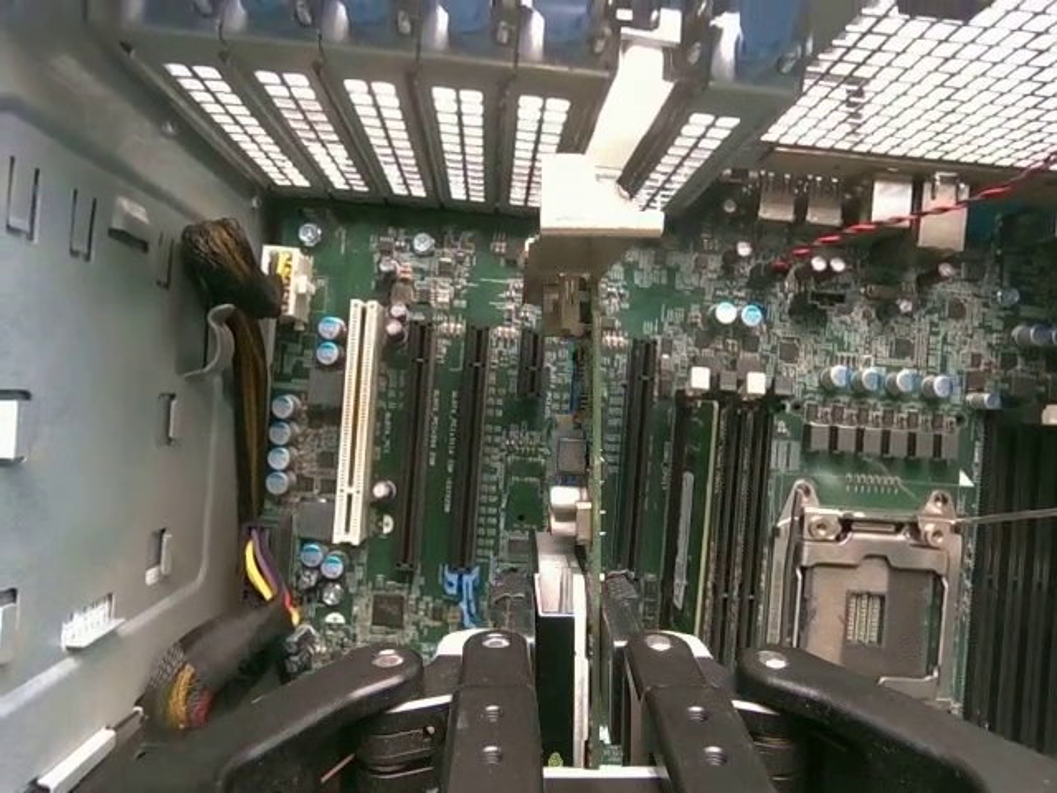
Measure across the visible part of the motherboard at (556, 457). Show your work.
Real span ≈ 27.2 cm
Edge pixels: (270, 455), (982, 461)
Span in pixels = √((982 − 270)² + (461 − 455)²) = 712 px
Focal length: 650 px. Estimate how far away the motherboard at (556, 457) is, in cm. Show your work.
Depth = focal length × real span / span in pixels = 650 × 27.2 / 712 = 24.8 cm
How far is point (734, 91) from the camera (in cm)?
14.1
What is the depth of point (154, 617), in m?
0.179
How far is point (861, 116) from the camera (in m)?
0.190
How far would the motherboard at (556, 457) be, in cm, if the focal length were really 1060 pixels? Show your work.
Depth = focal length × real span / span in pixels = 1060 × 27.2 / 712 = 40.5 cm
